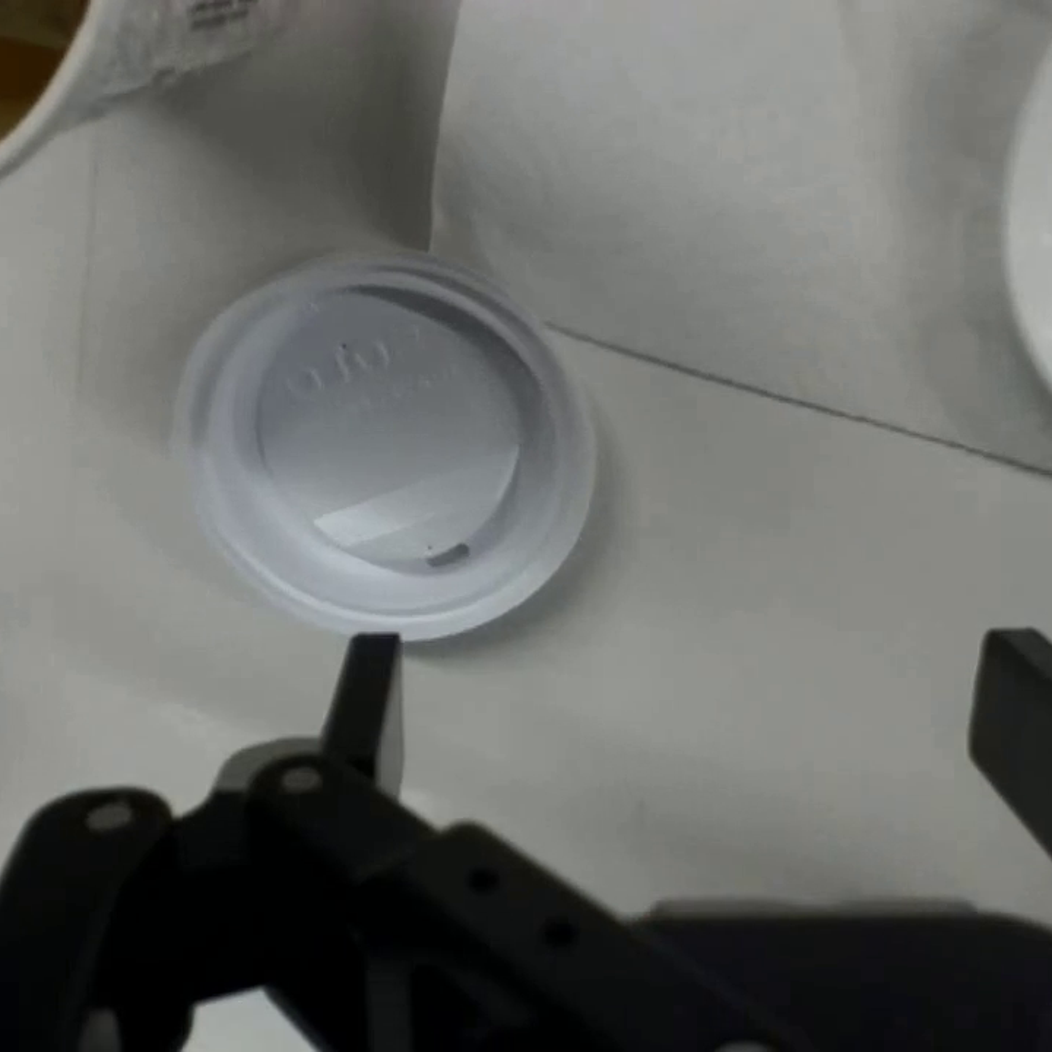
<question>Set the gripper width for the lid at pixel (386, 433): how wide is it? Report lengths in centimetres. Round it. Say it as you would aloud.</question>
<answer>nine centimetres</answer>
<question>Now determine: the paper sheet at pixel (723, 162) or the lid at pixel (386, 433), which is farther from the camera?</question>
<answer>the lid</answer>
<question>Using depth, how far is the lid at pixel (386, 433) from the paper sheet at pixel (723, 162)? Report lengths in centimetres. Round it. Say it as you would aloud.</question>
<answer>ten centimetres</answer>
